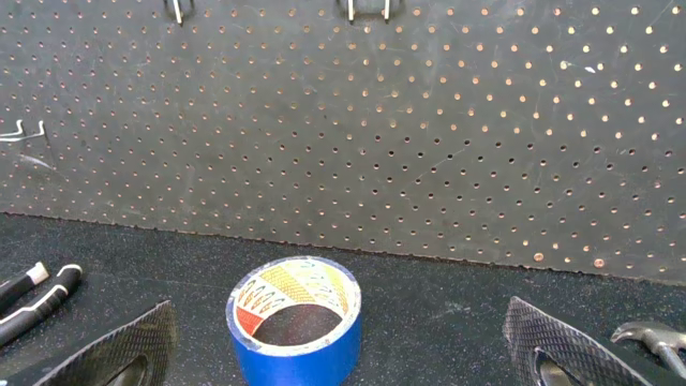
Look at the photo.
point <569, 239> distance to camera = 31.1 centimeters
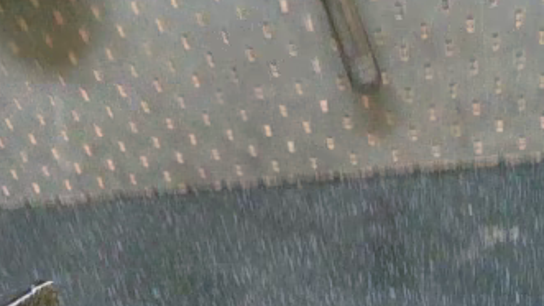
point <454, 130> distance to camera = 31.8 centimeters
